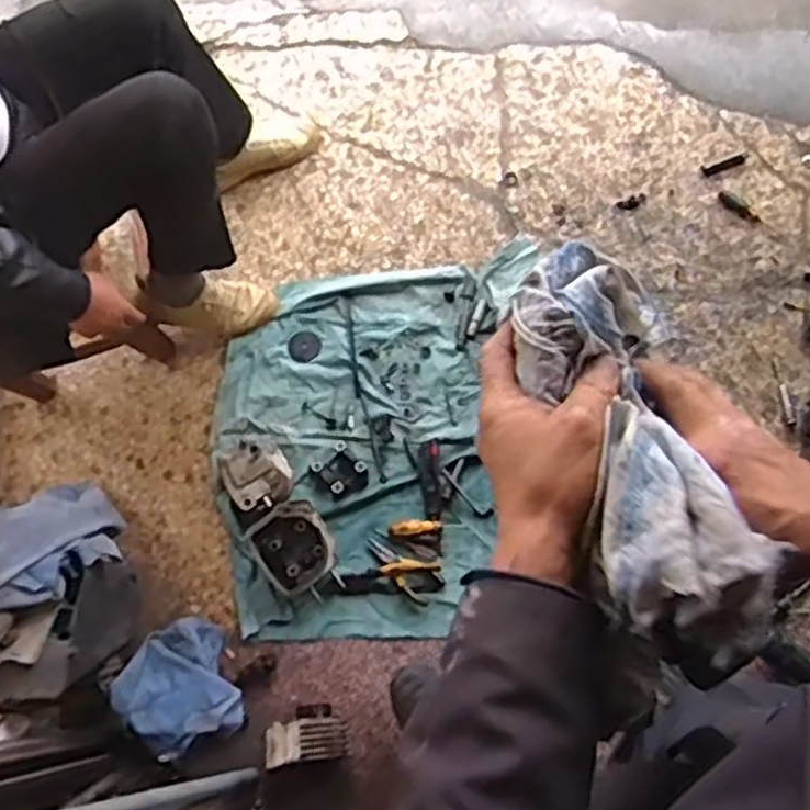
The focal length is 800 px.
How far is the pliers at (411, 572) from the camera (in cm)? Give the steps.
Edges: (368, 536), (441, 590)
Real size across the view ≈ 15.6 cm
Size in pixels = sqrt((441 - 368)^2 + (590 - 536)^2) = 91 px
Depth = focal length * real size / size in pixels = 800 * 15.6 / 91 = 137.1 cm
